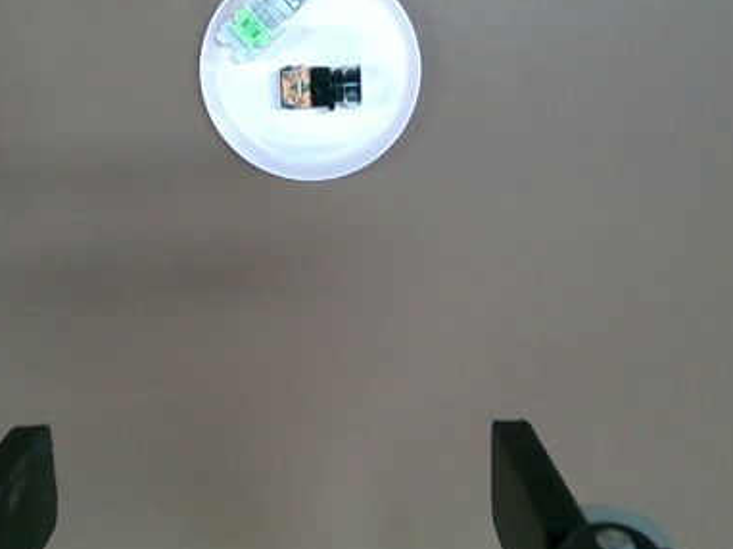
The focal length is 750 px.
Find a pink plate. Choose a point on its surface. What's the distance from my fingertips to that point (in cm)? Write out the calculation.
Where the fingertips would meet: pixel (272, 436), depth ≈ 16.4 cm
Pink plate: pixel (334, 148), depth ≈ 64.3 cm
Ahead = object depth - fingertip depth = 64.3 - 16.4 = 47.9 cm
Right of the fingertips ≈ 2.3 cm
Down from the fingertips ≈ -7.5 cm
Straight-line distance = √(ahead² + right² + down²) = √(47.9² + 2.3² + (-7.5)²) = 48.5 cm
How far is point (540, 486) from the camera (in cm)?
12.1
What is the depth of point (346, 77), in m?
0.622
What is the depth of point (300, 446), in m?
0.690
